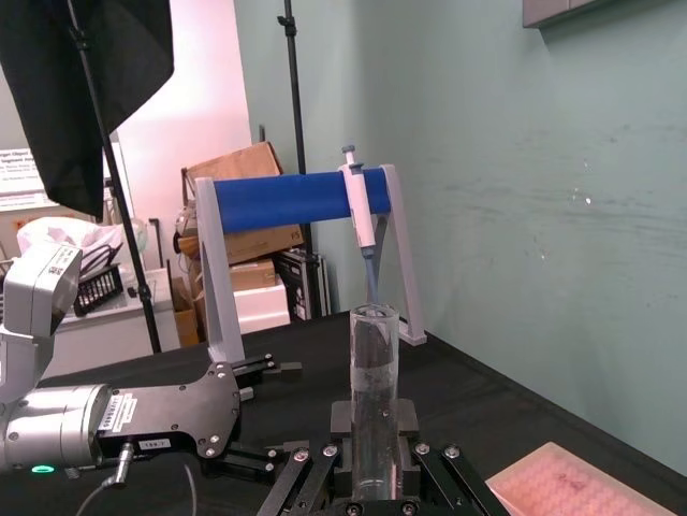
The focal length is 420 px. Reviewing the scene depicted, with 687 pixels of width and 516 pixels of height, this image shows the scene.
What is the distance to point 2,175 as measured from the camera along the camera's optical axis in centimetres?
224.3

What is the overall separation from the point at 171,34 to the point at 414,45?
63.3cm

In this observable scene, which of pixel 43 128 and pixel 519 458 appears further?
pixel 43 128

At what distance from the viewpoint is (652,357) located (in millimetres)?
655

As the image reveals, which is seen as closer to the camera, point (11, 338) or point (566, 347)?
point (11, 338)

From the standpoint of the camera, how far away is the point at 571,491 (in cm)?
29.6

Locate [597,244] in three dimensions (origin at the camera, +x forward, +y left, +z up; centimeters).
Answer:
(70.3, -41.8, 3.4)

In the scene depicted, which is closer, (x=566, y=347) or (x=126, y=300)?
(x=566, y=347)

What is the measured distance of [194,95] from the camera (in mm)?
2431

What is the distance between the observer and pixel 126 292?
121.8 centimetres

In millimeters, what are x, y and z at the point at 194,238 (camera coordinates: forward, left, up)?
(2090, 757, 132)

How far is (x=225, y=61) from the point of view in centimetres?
246.2

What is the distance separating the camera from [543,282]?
0.814 metres

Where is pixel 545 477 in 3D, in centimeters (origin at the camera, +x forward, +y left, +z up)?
(31.1, -14.7, -15.8)

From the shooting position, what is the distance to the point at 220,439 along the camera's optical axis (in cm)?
29.3

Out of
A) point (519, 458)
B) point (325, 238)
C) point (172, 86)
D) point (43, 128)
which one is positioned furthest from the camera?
point (172, 86)

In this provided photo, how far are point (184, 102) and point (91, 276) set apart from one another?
5.369 feet

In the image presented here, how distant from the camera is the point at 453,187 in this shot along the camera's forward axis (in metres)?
0.999

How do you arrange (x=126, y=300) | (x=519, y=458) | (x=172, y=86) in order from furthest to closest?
(x=172, y=86)
(x=126, y=300)
(x=519, y=458)

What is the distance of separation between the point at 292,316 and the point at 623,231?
1.407 metres

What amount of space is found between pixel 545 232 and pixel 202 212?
0.614 m

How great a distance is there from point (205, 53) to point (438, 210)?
2.019 metres

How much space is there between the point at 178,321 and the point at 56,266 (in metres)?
2.007
